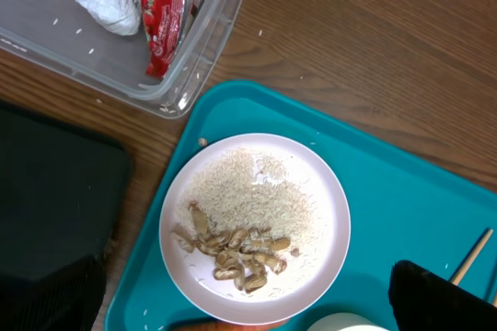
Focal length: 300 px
Operator: Which horizontal direction does the white plate near (238,309) take toward the white tissue in this image, right or left?
a) left b) right
Robot: a
Operator: The white plate near (238,309) is the goal: which vertical direction on screen gets the white tissue there?
a) down b) up
Robot: a
